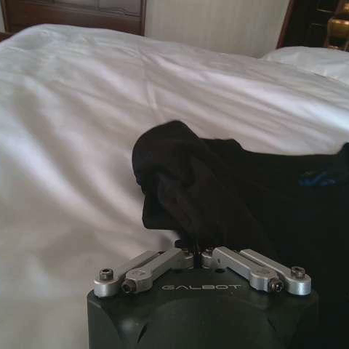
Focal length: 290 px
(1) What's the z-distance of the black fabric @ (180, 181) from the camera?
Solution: Approx. 22 centimetres
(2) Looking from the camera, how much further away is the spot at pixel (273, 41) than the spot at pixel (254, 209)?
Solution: Approx. 300 centimetres
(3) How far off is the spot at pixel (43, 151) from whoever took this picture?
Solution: Approx. 27 centimetres
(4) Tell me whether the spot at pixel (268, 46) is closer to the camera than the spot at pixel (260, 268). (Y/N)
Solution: N
